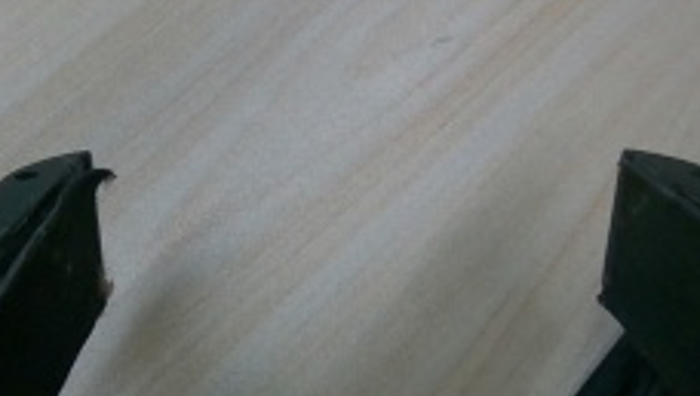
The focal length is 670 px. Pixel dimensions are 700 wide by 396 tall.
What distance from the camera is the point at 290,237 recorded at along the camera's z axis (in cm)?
12.1

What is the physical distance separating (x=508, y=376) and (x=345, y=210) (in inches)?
1.54

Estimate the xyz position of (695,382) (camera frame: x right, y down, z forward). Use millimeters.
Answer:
(39, 20, 80)

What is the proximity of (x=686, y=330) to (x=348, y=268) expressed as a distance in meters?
0.055

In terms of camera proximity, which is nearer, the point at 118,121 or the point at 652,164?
the point at 652,164

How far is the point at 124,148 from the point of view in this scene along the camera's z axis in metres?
0.125

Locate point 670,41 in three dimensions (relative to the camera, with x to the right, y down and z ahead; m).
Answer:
(0.065, -0.032, 0.138)

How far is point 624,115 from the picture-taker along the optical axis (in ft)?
0.434

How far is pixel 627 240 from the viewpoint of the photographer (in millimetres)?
89

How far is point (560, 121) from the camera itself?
131mm

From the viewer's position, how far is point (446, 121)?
0.130m

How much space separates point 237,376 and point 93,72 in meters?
0.067

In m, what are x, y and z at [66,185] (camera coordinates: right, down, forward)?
(-0.036, -0.002, 0.081)

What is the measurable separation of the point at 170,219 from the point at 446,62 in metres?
0.062

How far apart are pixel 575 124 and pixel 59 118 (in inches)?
3.96

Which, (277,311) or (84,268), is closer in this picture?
(84,268)

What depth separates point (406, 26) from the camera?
0.137 meters

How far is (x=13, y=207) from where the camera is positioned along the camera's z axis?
74mm

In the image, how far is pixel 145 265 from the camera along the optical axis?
0.118 meters

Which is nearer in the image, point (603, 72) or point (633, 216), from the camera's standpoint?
point (633, 216)
